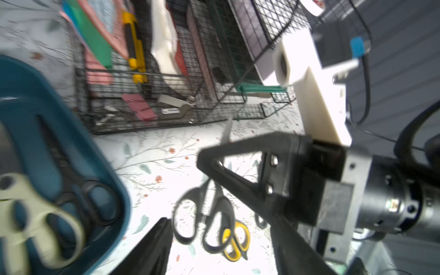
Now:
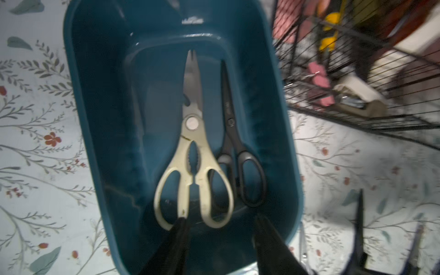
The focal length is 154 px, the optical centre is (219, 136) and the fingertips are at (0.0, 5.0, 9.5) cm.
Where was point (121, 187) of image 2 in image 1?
out of view
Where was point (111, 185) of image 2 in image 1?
out of view
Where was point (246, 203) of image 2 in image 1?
[103, 225]
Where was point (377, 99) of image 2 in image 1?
[185, 103]
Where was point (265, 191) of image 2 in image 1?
[118, 205]
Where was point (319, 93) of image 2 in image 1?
[141, 113]
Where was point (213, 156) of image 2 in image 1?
[47, 201]
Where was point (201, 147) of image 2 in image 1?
[26, 200]
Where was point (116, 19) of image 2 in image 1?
out of view
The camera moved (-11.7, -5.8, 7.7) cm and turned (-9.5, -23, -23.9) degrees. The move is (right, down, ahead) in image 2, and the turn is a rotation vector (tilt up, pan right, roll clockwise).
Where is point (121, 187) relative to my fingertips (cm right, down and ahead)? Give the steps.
In image 1: out of view, so can't triangulate
Depth by eye ~ 13.3 cm
Right of the camera ~ -8.5 cm
Down from the camera ~ 4.1 cm
Offset = (right, down, depth) - fingertips = (-8.5, 4.1, 13.3) - (0.0, 5.0, 9.5) = (-8.5, -0.9, 3.8) cm
If I closed now, would that point be between the fingertips? no
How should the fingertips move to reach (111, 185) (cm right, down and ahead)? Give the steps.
In image 1: out of view, so can't triangulate
Depth by eye ~ 12.0 cm
Right of the camera ~ -8.4 cm
Down from the camera ~ 3.6 cm
Offset = (right, down, depth) - fingertips = (-8.4, 3.6, 12.0) - (0.0, 5.0, 9.5) = (-8.4, -1.4, 2.5) cm
If I closed now, would that point be between the fingertips? no
